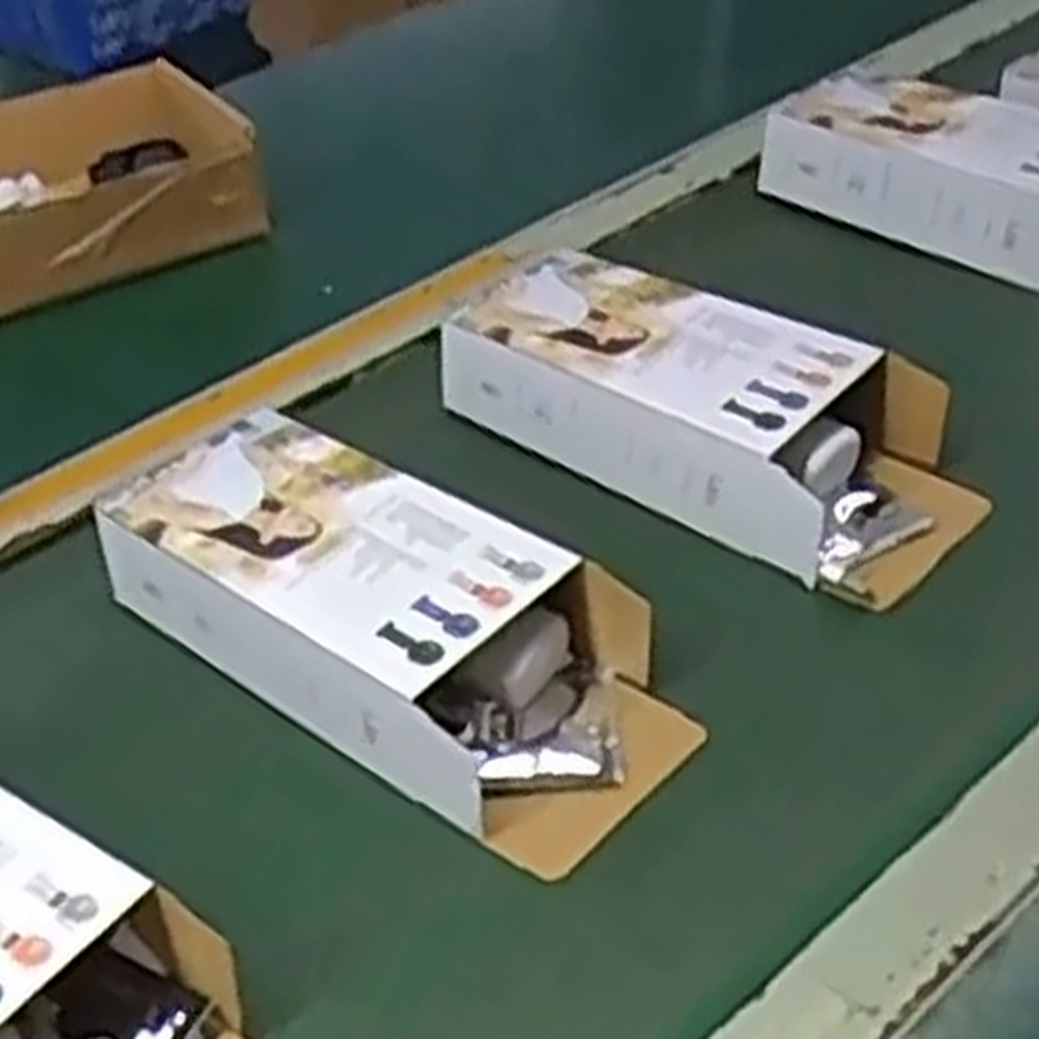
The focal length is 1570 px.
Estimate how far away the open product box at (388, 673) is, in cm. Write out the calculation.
Edges: (167, 460), (660, 786)
Physical span ≈ 23.8 cm
Span in the image = √((660 − 167)² + (786 − 460)²) = 591 px
Depth = focal length × physical span / span in the image = 1570 × 23.8 / 591 = 63.2 cm
